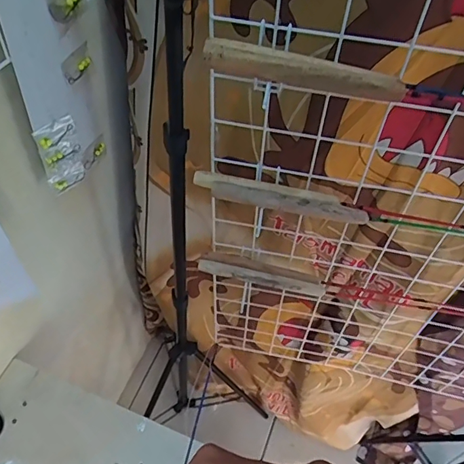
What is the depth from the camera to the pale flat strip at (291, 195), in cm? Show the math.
Opposite edges: (192, 181), (368, 215)
True size across the line of sight ≈ 21.2 cm
Size in the image = √((368 - 192)² + (215 - 181)²) = 179 px
Focal length ≈ 470 px
Distance = focal length · true size / size in the image = 470 · 21.2 / 179 = 55.7 cm
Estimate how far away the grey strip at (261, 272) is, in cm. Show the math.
Opposite edges: (199, 259), (325, 288)
True size across the line of sight ≈ 19.3 cm
Size in the image = √((325 - 199)² + (288 - 259)²) = 129 px
Distance = focal length · true size / size in the image = 470 · 19.3 / 129 = 70.3 cm
